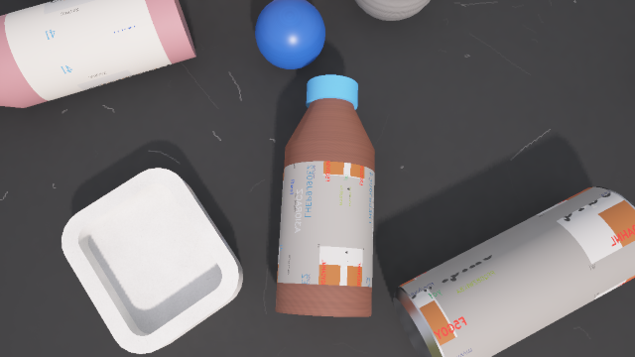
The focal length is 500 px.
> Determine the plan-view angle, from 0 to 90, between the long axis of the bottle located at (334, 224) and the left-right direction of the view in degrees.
87
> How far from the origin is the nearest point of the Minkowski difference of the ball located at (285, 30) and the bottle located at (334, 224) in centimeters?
1.5
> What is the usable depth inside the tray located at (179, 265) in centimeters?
1.3
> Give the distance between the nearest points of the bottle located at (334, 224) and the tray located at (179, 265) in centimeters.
2.1
